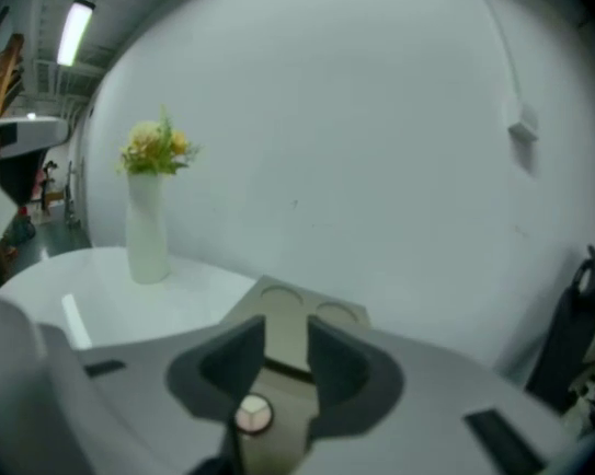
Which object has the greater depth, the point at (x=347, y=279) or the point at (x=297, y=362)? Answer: point at (x=347, y=279)
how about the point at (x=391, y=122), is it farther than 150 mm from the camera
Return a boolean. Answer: True
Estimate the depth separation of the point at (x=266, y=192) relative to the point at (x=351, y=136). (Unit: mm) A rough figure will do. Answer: 81
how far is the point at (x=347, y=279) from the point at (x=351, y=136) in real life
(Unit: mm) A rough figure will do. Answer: 315
